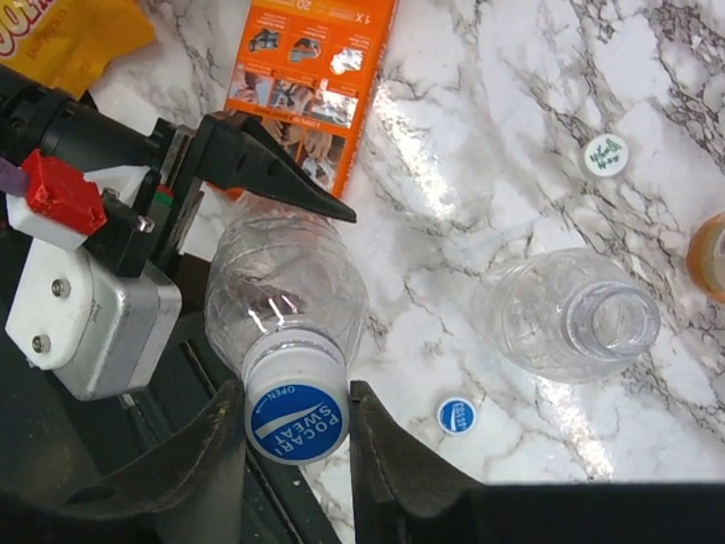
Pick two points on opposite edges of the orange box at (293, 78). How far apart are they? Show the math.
True size ≈ 10.2 cm
Edge pixels: (236, 63), (370, 99)
Apparent size = sqrt((370 - 236)^2 + (99 - 63)^2) = 139 px
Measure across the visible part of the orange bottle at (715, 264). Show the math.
True size ≈ 5.6 cm
Edge pixels: (715, 215), (715, 300)
Apparent size = 300 - 215 = 85 px
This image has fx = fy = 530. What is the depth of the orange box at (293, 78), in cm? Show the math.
Depth = focal length * true size / apparent size = 530 * 10.2 / 139 = 38.9 cm
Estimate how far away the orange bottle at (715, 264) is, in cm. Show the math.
Depth = focal length * true size / apparent size = 530 * 5.6 / 85 = 34.9 cm
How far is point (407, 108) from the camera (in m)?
0.389
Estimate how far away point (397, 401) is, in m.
0.413
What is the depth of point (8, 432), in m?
0.471
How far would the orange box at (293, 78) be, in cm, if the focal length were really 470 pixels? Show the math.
Depth = focal length * true size / apparent size = 470 * 10.2 / 139 = 34.5 cm
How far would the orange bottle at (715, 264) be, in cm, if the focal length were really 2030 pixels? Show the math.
Depth = focal length * true size / apparent size = 2030 * 5.6 / 85 = 133.7 cm
